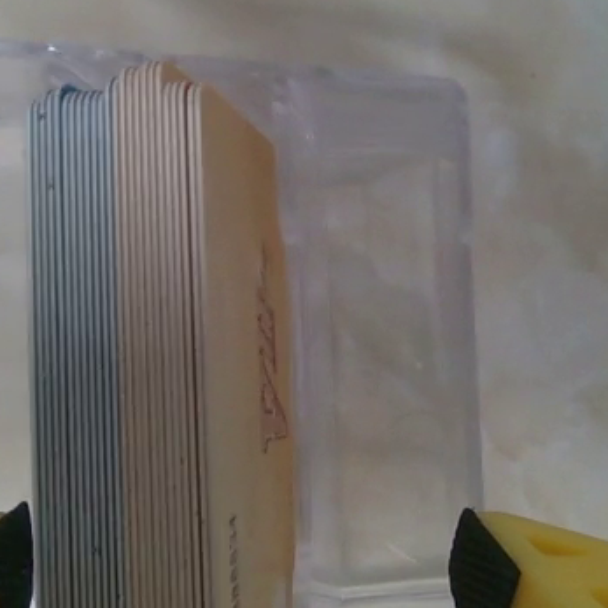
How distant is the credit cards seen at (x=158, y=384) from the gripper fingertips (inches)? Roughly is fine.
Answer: 1 inch.
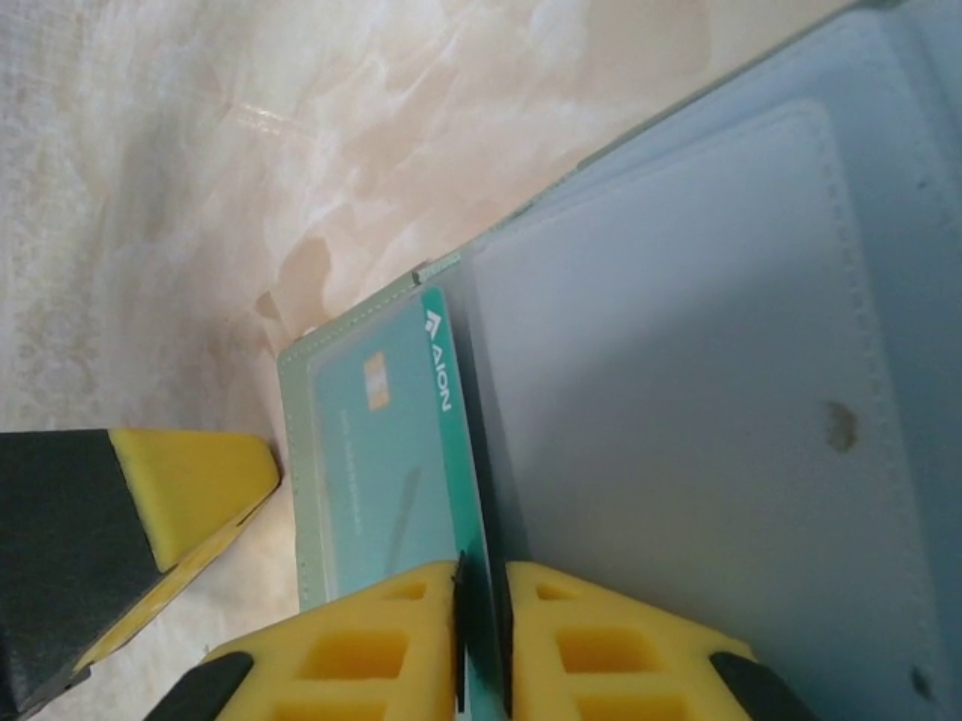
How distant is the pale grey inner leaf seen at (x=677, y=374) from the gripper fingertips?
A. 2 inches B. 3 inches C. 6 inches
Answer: A
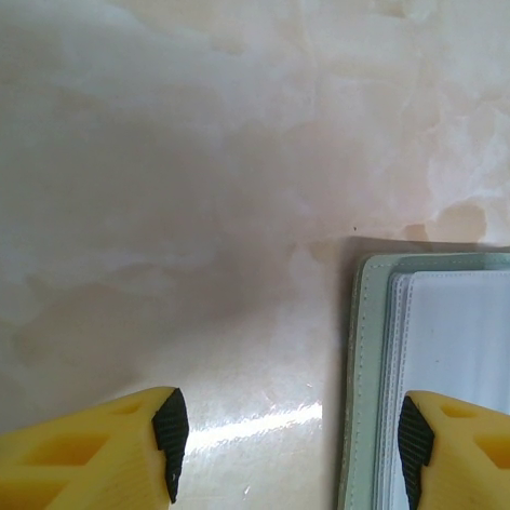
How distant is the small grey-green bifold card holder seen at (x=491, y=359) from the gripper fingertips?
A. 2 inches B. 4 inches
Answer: B
